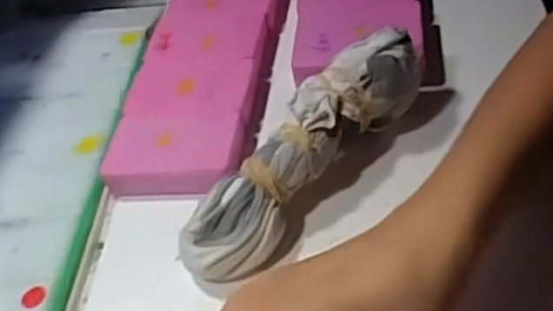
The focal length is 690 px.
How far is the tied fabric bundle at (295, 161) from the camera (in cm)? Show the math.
Endpoints: (409, 37), (190, 275)
Real span ~ 16.1 cm
Span in pixels = sqrt((409 - 190)**2 + (275 - 37)**2) = 323 px
Depth = focal length * real span / span in pixels = 690 * 16.1 / 323 = 34.4 cm
